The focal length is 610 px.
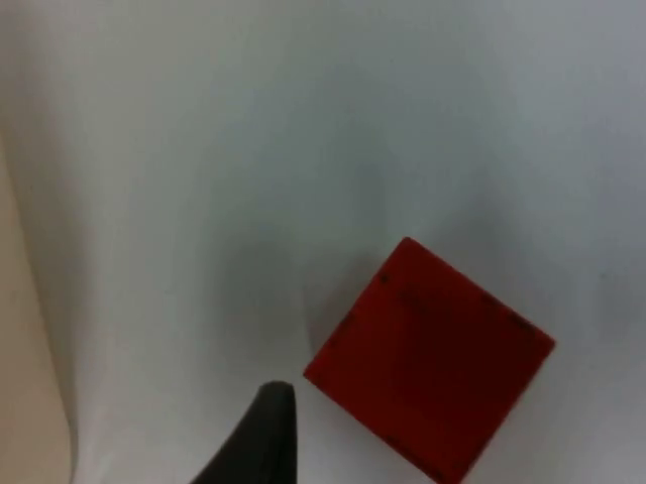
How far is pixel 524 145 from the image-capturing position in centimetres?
22.3

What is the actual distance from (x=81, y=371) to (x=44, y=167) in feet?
0.26

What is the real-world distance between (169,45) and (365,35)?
2.99 inches

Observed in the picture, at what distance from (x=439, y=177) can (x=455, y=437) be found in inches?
3.92

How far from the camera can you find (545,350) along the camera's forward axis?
160mm

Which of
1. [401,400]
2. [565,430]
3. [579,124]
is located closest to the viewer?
[401,400]

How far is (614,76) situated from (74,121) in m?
0.20

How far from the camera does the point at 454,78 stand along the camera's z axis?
0.23m

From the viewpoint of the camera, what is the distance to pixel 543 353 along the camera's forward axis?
0.16m

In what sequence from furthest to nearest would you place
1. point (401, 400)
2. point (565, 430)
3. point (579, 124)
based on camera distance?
point (579, 124) → point (565, 430) → point (401, 400)

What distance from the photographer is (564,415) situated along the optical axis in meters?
0.20

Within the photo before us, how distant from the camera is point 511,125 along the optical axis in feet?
0.74

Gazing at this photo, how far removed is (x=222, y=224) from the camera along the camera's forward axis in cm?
22.4

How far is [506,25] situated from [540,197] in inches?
2.66

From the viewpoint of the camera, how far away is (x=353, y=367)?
16.3cm

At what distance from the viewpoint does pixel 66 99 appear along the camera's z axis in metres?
0.24

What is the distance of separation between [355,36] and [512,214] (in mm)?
90

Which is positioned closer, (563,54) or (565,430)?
(565,430)

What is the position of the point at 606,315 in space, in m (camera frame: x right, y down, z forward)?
(0.095, 0.019, 0.208)

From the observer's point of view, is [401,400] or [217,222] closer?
[401,400]

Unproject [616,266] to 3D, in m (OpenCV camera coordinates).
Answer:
(0.100, 0.002, 0.212)

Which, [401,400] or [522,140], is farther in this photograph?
[522,140]

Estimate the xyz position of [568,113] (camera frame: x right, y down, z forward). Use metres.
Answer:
(0.089, -0.053, 0.224)
